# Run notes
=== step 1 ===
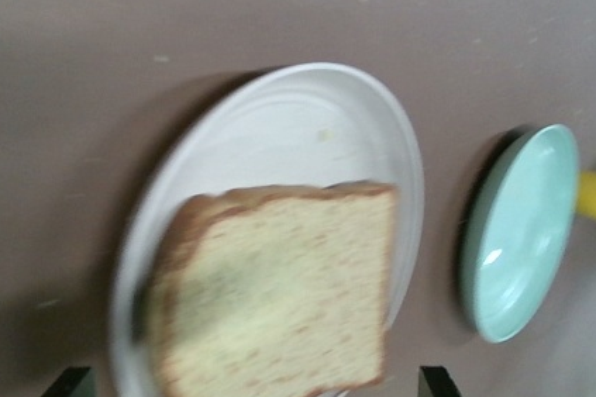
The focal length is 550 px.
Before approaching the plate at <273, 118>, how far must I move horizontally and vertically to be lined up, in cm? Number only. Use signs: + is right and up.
(+0.1, +7.9)
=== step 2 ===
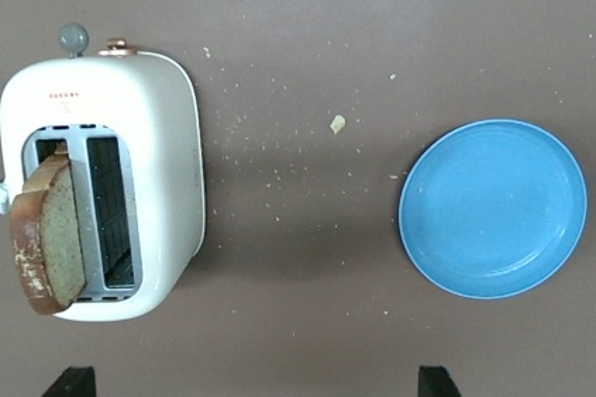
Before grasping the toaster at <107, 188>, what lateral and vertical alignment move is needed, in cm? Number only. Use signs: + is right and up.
(-15.2, +2.1)
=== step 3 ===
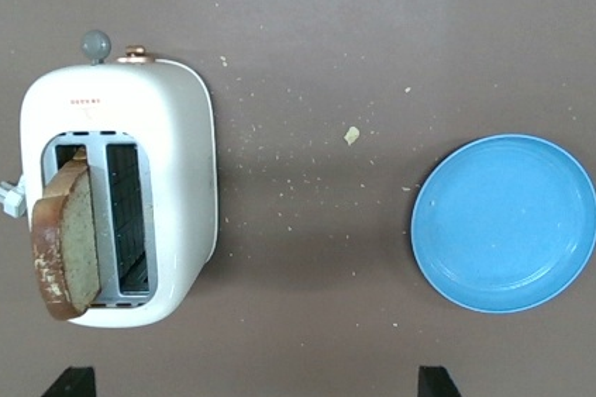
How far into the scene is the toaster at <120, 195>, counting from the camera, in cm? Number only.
47.8
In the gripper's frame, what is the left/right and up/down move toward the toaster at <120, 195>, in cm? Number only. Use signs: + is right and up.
(-14.2, +1.5)
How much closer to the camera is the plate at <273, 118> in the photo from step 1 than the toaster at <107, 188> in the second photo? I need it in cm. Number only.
21.4
